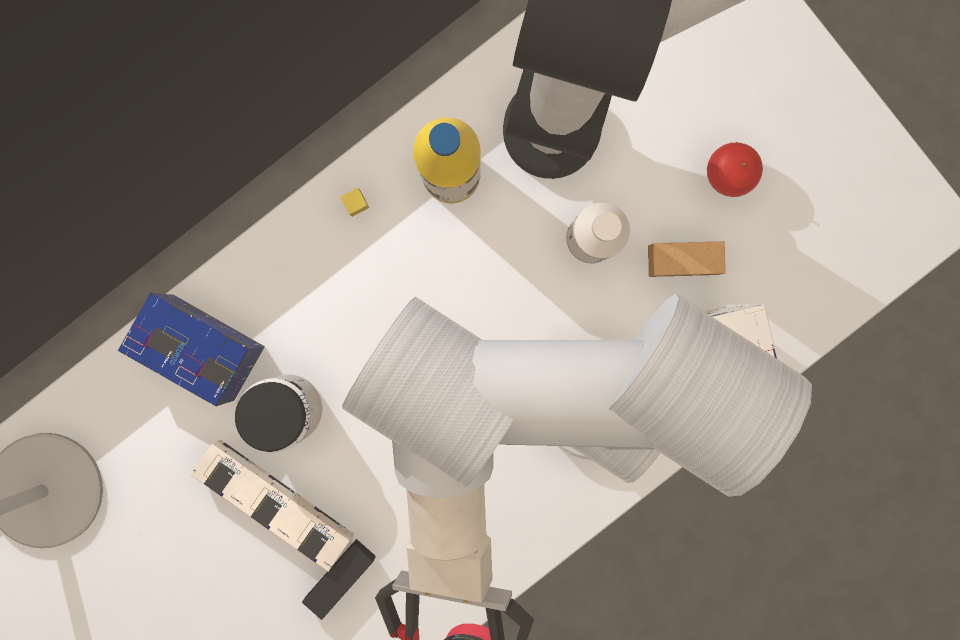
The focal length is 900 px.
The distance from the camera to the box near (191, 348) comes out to 100.2 cm.
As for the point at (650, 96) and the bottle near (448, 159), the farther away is the point at (650, 96).
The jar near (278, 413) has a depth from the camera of 97.5 cm.
